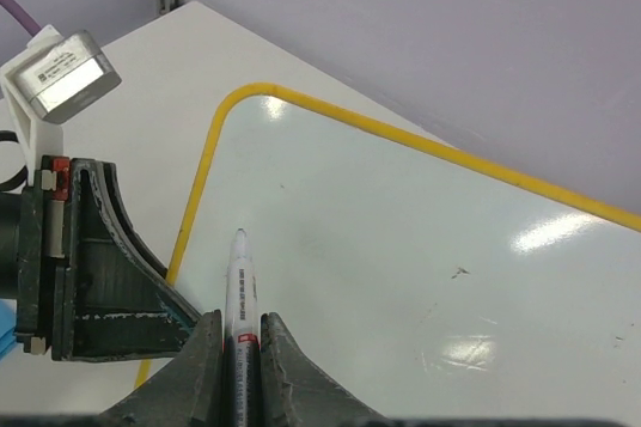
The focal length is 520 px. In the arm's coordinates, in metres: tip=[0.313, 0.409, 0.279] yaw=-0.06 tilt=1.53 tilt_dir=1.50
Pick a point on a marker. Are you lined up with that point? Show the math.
Marker: at (237, 288)
Where the gripper would land if lowered vertically: (242, 321)
Offset right in the image: about -0.001 m
Offset up in the image: about 0.016 m
Image right, in the arm's axes = (cos(yaw), sin(yaw)) = (cos(-0.06), sin(-0.06)) = (0.998, -0.060)
Image up, in the arm's axes = (-sin(yaw), cos(yaw)) = (0.060, 0.998)
Move = offset right * image right + offset up * image up = -0.001 * (0.998, -0.060) + 0.016 * (0.060, 0.998) = (0.000, 0.016) m
Target = tip + move = (0.313, 0.409) + (0.000, 0.016) = (0.313, 0.425) m
Length of the move = sqrt(0.000^2 + 0.016^2) = 0.016 m
Lined up (within 0.02 m)? 0.016 < 0.02, so yes
